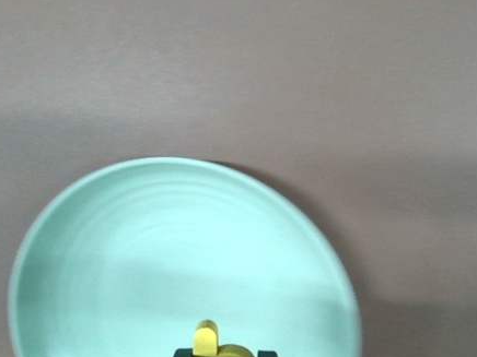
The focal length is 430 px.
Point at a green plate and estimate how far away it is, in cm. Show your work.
Location: (156, 245)
Edge pixels: (10, 286), (351, 289)
Span in the image = √((351 - 10)² + (289 - 286)²) = 341 px
Actual span ≈ 19.2 cm
Depth = focal length × actual span / span in the image = 430 × 19.2 / 341 = 24.2 cm
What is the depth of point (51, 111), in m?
0.250
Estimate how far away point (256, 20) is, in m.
0.223
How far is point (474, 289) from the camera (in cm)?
23.2
